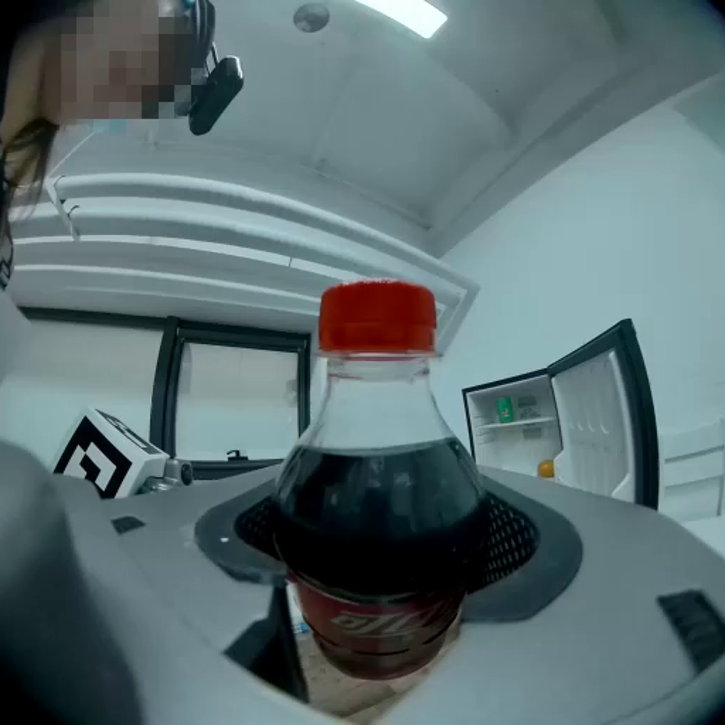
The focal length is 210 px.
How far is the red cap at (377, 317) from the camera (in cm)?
6.8
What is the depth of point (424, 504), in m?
0.062
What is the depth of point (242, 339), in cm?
123.3
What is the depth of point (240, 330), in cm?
124.4
